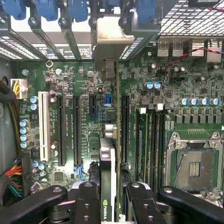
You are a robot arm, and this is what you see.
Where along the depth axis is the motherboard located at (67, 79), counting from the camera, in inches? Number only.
9.0
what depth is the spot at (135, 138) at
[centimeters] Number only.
24.3
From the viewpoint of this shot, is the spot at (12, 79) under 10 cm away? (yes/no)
no
